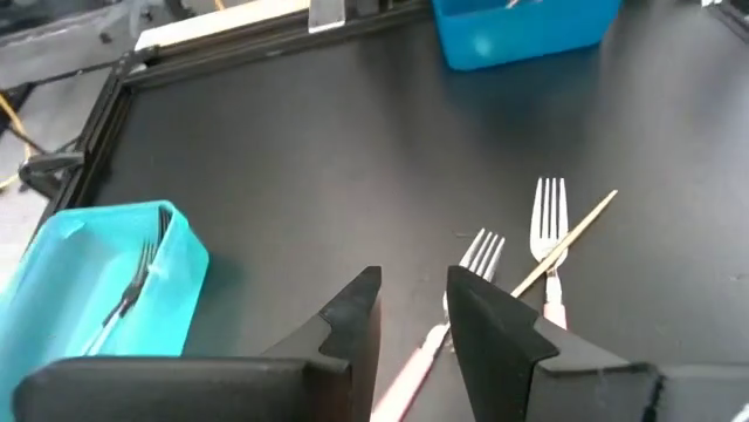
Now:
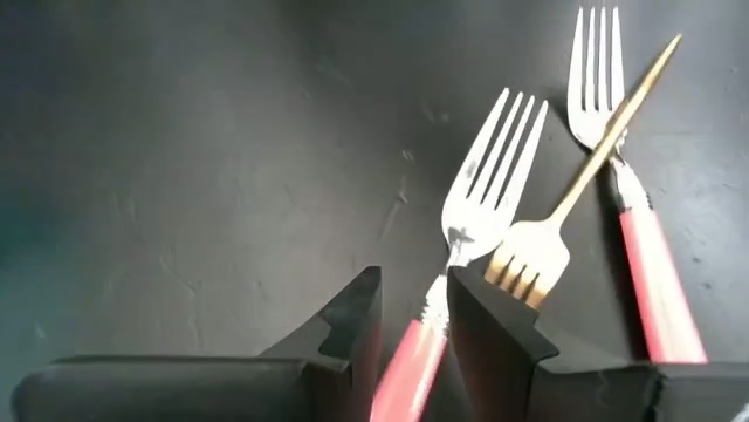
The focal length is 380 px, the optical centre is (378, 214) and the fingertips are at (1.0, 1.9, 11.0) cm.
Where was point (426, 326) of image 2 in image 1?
[425, 353]
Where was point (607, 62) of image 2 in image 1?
[557, 208]
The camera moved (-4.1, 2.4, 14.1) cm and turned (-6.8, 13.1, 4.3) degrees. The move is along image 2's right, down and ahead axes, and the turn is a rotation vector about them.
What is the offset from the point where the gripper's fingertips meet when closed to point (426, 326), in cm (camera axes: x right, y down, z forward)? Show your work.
In image 1: (425, 353)
Lens distortion: small
With the camera's turn undone = (425, 353) rotated by (6.8, -13.1, -4.3) degrees = (346, 303)
Disparity in x = 346 - 426 = -80 px
Pixels from centre = 346 - 378 = -32 px
Depth = (focal length * move right - pixels from centre * move ahead) / disparity = (380 * (-4.1) - (-32) * 14.1) / (-80) = (-1558 - (-451.2)) / (-80) = -1106.8 / (-80) = 13.8 cm
Right of the camera = (x - centre x) * depth / focal length = (426 - 378) * 13.8 / 380 = 1.7 cm
Down from the camera = (y - centre y) * depth / focal length = (326 - 214) * 13.8 / 380 = 4.1 cm
Offset = (right, down, depth) - fingertips = (1.7, 4.1, 13.8) - (1.0, 1.9, 11.0) = (0.7, 2.2, 2.8) cm
Is that point where the fingertips would close? no
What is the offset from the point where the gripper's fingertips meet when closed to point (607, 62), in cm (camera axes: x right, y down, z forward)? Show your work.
In image 1: (557, 208)
Lens distortion: small
With the camera's turn undone = (557, 208) rotated by (6.8, -13.1, -4.3) degrees = (458, 155)
Disparity in x = 458 - 607 = -149 px
Pixels from centre = 458 - 378 = 80 px
Depth = (focal length * move right - pixels from centre * move ahead) / disparity = (380 * (-4.1) - 80 * 14.1) / (-149) = (-1558 - 1128) / (-149) = -2686 / (-149) = 18.0 cm
Right of the camera: about 11.0 cm
Down from the camera: about -7.3 cm
Offset = (right, down, depth) - fingertips = (11.0, -7.3, 18.0) - (1.0, 1.9, 11.0) = (10.0, -9.2, 7.0) cm
Is that point where the fingertips would close? no
